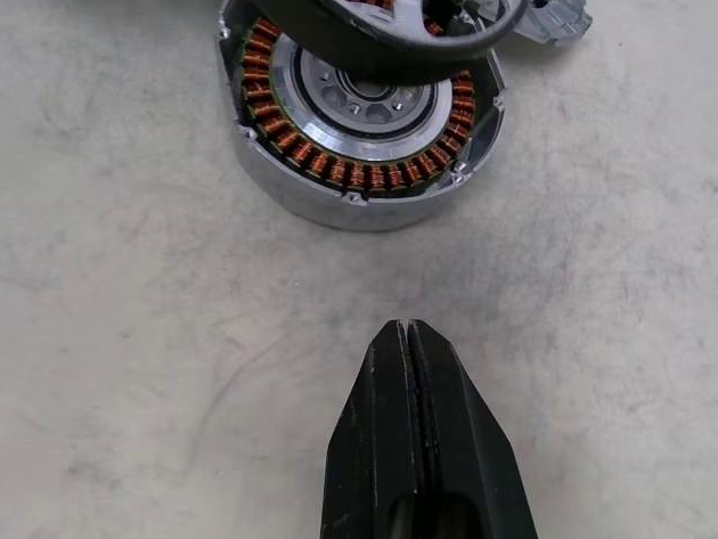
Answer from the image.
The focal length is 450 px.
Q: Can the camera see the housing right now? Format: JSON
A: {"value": true}
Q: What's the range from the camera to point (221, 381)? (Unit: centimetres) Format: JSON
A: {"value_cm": 11.3}
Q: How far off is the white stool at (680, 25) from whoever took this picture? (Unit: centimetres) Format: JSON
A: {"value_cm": null}
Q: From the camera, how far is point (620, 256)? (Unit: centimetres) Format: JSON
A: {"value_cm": 15.9}
